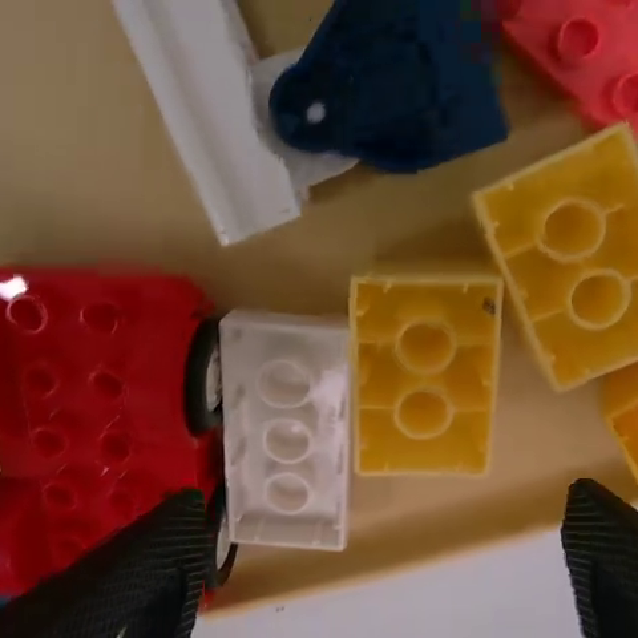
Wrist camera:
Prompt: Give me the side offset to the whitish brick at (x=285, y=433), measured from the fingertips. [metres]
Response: 0.026 m left

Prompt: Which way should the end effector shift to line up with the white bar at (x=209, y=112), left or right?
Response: left

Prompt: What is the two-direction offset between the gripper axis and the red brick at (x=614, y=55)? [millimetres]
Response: 46 mm right and 76 mm up

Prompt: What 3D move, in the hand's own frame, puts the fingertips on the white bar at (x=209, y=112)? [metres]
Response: 0.029 m left, 0.067 m up and 0.020 m forward

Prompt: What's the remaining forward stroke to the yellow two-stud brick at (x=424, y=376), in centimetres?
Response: 3.1 cm

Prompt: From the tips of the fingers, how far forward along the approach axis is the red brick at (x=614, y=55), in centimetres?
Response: 4.8 cm

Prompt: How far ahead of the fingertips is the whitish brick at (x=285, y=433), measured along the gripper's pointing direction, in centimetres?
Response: 3.7 cm

